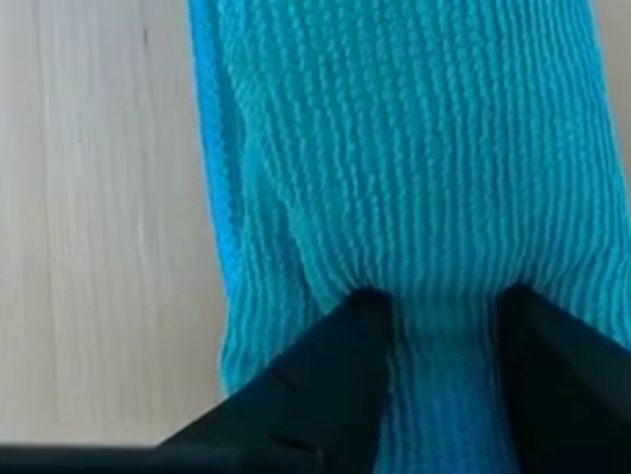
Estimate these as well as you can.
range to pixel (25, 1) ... 5.1 inches
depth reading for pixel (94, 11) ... 5.0 inches
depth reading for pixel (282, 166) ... 3.9 inches
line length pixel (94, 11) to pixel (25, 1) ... 0.6 inches
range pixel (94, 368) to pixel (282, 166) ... 2.3 inches
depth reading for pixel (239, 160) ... 4.4 inches
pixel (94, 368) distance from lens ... 5.1 inches
